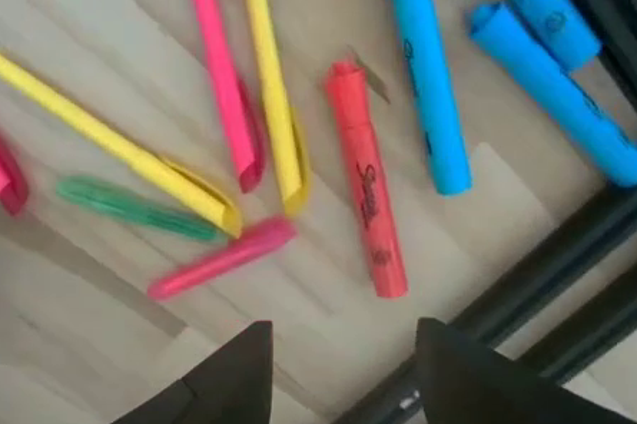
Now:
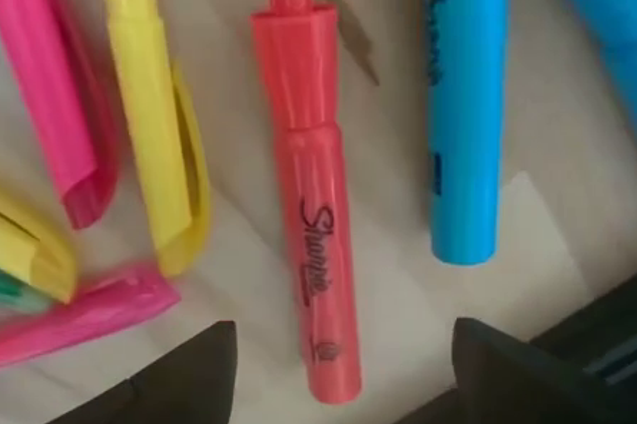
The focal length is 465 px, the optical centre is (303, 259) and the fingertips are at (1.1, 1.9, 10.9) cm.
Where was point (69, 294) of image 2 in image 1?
[239, 232]
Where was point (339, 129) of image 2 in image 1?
[373, 126]
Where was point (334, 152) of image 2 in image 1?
[371, 137]
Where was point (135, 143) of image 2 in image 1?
[273, 146]
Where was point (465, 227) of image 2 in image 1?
[448, 169]
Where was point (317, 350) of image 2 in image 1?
[375, 258]
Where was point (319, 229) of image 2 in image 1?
[368, 178]
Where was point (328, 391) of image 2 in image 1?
[385, 287]
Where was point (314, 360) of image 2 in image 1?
[374, 265]
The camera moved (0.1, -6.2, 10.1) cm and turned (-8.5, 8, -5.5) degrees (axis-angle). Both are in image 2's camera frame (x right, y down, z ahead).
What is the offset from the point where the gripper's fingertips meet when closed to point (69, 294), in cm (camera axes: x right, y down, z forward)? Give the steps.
Match in image 1: (239, 232)
Lens distortion: small
With the camera's turn undone = (239, 232) rotated by (8.5, -8, 5.5) degrees = (175, 150)
Parallax in y = 150 - 294 = -144 px
Pixels from centre = 150 - 259 = -109 px
Depth = (focal length × move down - pixels from centre × move ahead) / parallax = (465 × (-6.2) - (-109) × 10.1) / (-144) = (-2883 - (-1100.9)) / (-144) = -1782.1 / (-144) = 12.4 cm
Right of the camera = (x - centre x) × depth / focal length = (69 - 303) × 12.4 / 465 = -6.2 cm
Down from the camera = (y - centre y) × depth / focal length = (294 - 259) × 12.4 / 465 = 0.9 cm
From the fingertips = (right, down, depth) - fingertips = (-6.2, 0.9, 12.4) - (1.1, 1.9, 10.9) = (-7.3, -1.0, 1.5) cm
Between the fingers? no
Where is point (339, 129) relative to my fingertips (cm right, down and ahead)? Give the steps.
Match in image 1: (373, 126)
Lens distortion: small
With the camera's turn undone = (373, 126) rotated by (8.5, -8, 5.5) degrees = (326, 55)
Parallax in y = 55 - 129 = -74 px
Pixels from centre = 55 - 259 = -204 px
Depth = (focal length × move down - pixels from centre × move ahead) / parallax = (465 × (-6.2) - (-204) × 10.1) / (-74) = (-2883 - (-2060.4)) / (-74) = -822.6 / (-74) = 11.1 cm
Right of the camera = (x - centre x) × depth / focal length = (339 - 303) × 11.1 / 465 = 0.9 cm
Down from the camera = (y - centre y) × depth / focal length = (129 - 259) × 11.1 / 465 = -3.1 cm
From the fingertips = (right, down, depth) - fingertips = (0.9, -3.1, 11.1) - (1.1, 1.9, 10.9) = (-0.2, -5.0, 0.2) cm
Between the fingers? no
